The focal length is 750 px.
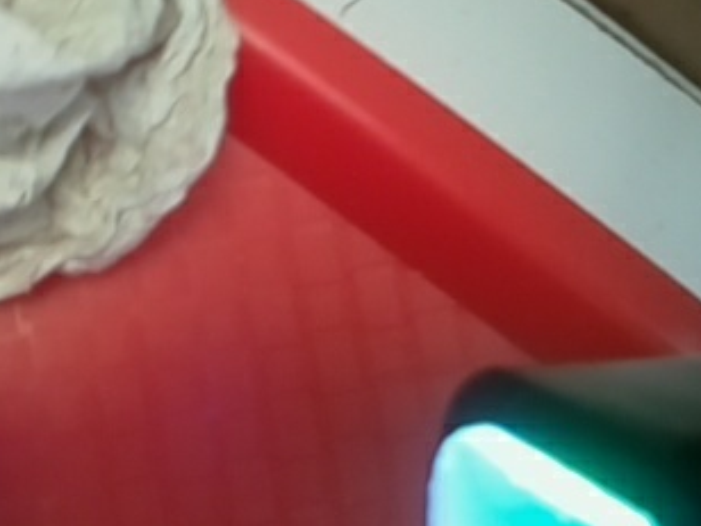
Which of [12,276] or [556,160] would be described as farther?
[556,160]

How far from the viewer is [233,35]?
0.098 metres

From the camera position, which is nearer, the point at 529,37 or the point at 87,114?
the point at 87,114

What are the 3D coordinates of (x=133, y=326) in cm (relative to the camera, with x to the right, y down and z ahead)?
(-3.1, 1.0, 10.8)

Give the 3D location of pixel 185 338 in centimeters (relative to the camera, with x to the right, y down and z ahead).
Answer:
(-2.4, 1.1, 11.0)

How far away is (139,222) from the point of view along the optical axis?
0.098 metres

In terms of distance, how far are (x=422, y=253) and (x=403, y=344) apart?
0.014 meters

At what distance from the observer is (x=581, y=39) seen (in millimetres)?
149

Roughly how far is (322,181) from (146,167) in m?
0.031

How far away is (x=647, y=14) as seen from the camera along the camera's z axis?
0.144 m

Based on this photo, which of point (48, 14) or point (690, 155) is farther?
point (690, 155)

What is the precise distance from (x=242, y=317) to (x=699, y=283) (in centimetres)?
8.8

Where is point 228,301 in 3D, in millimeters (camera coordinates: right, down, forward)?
(-18, 6, 113)

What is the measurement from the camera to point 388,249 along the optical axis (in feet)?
0.401

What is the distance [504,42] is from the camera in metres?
0.144

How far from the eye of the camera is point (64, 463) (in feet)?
0.337

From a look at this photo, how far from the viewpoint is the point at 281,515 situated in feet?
0.368

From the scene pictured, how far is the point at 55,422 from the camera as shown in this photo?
103mm

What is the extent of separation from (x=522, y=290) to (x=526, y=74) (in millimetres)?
47

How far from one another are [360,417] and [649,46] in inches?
3.55

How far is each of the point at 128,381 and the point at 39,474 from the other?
0.060 ft
